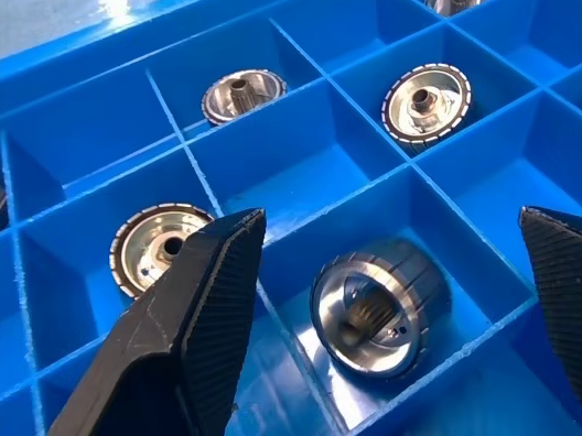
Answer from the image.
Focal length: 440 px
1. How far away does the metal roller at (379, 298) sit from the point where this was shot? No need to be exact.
122 millimeters.
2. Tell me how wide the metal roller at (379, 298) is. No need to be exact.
39 millimeters.
